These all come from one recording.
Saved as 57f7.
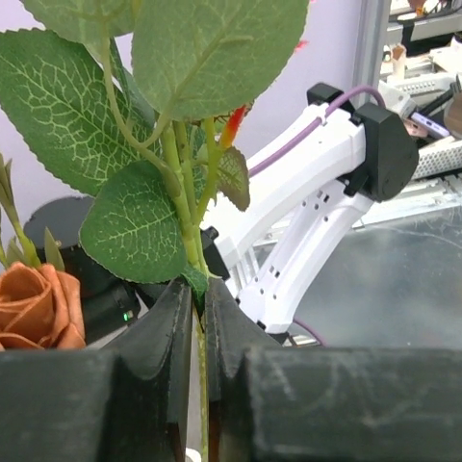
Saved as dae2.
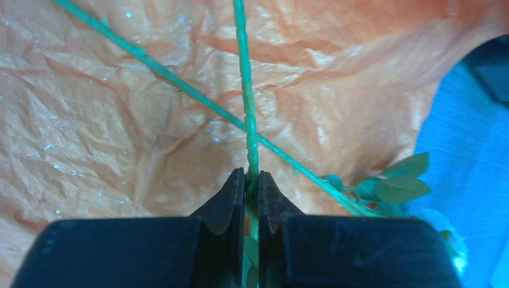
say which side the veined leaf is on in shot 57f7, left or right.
left
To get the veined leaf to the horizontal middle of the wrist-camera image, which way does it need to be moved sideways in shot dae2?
left
